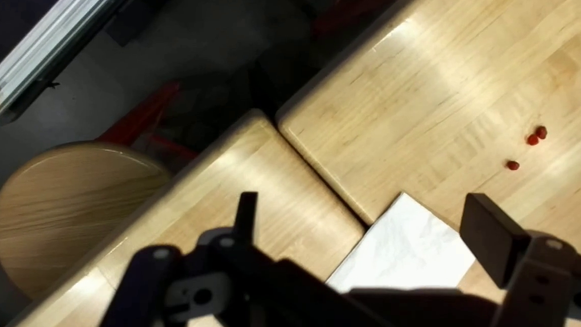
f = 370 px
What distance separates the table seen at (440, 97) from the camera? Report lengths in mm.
277 millimeters
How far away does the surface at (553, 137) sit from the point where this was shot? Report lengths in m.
0.296 meters
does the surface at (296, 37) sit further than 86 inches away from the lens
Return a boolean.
false
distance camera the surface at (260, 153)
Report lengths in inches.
11.0 inches
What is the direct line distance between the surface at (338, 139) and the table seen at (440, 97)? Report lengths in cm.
8.2 centimeters
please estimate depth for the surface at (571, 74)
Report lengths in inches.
11.1 inches
